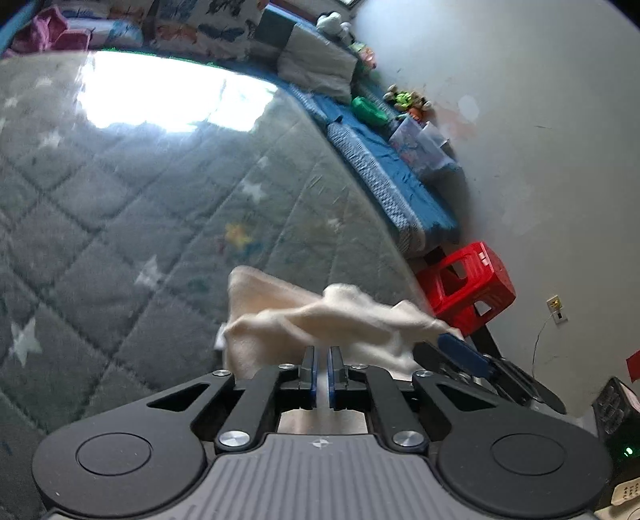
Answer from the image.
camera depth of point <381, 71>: 184.9cm
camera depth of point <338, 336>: 17.5cm
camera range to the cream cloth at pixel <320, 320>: 16.9cm
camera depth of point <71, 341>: 10.3cm
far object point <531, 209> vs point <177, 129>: point <531, 209>
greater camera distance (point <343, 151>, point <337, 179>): point <343, 151>
